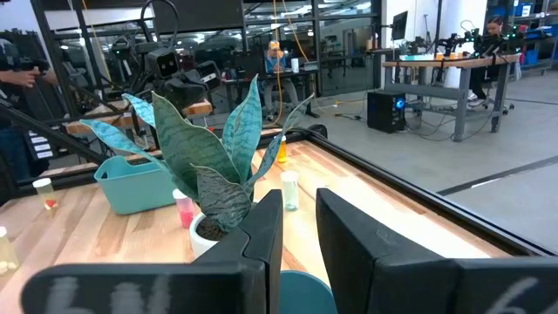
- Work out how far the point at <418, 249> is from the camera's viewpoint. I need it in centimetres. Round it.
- ~6 cm
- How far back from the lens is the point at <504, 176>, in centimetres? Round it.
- ~219 cm
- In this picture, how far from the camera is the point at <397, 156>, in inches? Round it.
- ~109 in
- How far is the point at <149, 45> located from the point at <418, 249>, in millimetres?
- ~643 mm
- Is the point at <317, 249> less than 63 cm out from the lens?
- yes
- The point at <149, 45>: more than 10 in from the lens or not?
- yes
